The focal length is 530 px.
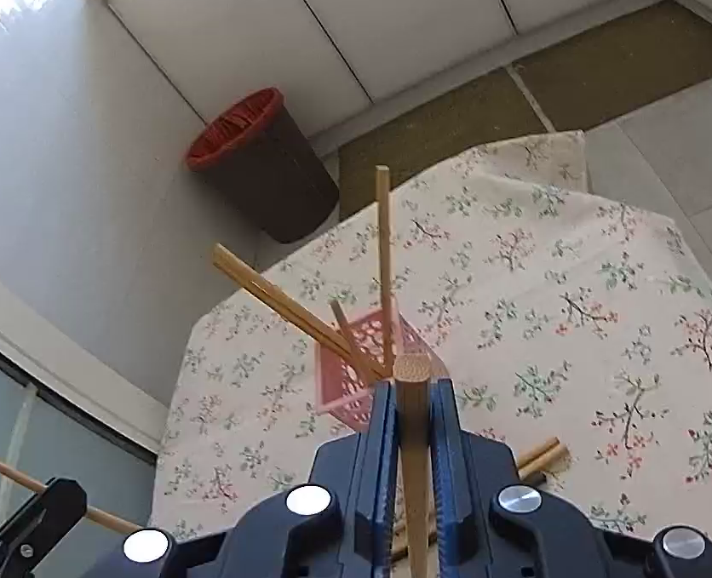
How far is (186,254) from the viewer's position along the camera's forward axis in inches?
41.78

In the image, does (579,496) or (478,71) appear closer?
(579,496)

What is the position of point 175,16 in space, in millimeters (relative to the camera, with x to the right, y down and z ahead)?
(-447, -639, 1081)

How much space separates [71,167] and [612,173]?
968 millimetres

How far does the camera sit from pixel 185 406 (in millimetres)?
645

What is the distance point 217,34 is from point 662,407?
3.925ft

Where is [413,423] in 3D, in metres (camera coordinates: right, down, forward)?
(0.013, 0.032, 0.122)

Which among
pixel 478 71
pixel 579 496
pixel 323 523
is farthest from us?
pixel 478 71

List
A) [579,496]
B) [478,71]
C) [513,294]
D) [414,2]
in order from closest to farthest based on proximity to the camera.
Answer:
[579,496], [513,294], [414,2], [478,71]

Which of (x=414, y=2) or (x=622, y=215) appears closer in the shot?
(x=622, y=215)

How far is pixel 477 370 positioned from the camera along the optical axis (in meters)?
0.446

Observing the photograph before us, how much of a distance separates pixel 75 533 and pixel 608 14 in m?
1.480

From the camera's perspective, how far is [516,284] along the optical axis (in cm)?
47.5

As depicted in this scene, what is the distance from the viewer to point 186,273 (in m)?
1.034

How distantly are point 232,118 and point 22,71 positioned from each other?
21.90 inches

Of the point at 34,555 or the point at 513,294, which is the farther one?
the point at 513,294

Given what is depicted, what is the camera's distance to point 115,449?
596 millimetres

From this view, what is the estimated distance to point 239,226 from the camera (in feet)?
4.210

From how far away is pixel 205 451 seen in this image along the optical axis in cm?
57.3

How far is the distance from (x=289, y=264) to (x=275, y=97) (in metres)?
0.547

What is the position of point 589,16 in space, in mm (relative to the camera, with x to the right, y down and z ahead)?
(571, -685, 1091)

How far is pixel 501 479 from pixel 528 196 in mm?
482

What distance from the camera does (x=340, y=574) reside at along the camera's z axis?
0.233 feet
